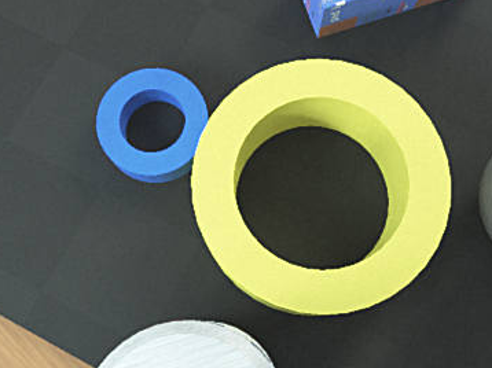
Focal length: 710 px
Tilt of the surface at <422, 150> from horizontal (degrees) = 0
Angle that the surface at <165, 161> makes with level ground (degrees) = 0
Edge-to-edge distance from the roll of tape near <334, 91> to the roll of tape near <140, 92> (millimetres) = 3
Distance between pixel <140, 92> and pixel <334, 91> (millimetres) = 97
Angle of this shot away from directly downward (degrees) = 11
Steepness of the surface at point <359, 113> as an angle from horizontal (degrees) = 89
